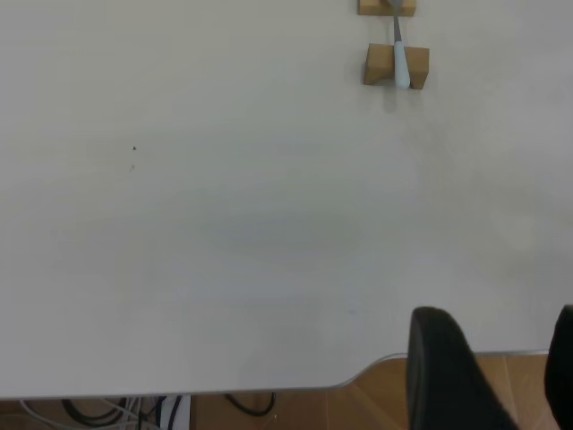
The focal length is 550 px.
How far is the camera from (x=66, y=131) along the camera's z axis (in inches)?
22.18

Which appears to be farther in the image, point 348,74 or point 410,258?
point 348,74

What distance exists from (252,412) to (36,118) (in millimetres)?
868

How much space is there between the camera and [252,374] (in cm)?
46.1

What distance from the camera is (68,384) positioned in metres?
0.459

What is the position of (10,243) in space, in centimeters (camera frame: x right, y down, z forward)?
(-26.1, 2.0, 51.2)

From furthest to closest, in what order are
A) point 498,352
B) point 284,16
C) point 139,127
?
point 284,16, point 139,127, point 498,352

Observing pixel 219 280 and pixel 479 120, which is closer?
pixel 219 280

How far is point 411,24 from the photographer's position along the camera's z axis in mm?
623

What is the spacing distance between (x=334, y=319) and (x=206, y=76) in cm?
29.7

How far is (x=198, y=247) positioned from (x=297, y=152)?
13.9cm

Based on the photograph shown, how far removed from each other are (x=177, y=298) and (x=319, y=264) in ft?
0.429

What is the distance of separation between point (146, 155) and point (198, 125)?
6.1cm

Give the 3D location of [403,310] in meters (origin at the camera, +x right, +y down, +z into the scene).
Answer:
(0.098, 0.078, 0.484)

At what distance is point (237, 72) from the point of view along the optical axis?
595mm

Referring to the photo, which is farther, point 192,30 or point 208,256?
point 192,30

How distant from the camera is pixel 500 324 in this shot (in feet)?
1.571

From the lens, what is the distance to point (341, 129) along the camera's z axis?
56.4 centimetres

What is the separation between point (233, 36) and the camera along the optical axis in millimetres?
616

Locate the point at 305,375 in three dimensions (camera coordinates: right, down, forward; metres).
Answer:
(0.011, 0.129, 0.461)

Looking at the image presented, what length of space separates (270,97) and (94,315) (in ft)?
0.917

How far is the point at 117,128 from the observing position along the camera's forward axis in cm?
56.5

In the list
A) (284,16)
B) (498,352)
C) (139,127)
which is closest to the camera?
(498,352)
